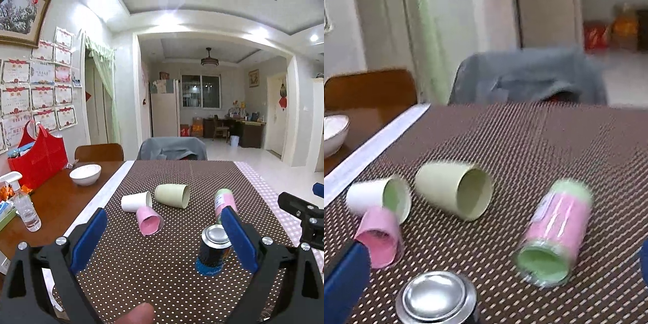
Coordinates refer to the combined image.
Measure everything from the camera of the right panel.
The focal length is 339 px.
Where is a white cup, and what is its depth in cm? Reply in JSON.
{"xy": [380, 196], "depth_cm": 45.9}
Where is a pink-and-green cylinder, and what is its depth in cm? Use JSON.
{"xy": [555, 234], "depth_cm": 35.0}
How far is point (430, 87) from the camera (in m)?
2.635
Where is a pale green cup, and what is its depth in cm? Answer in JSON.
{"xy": [455, 189], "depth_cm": 45.1}
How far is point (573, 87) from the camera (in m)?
1.039
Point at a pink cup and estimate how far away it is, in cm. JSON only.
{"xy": [379, 239], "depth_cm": 44.3}
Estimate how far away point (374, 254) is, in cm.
42.6
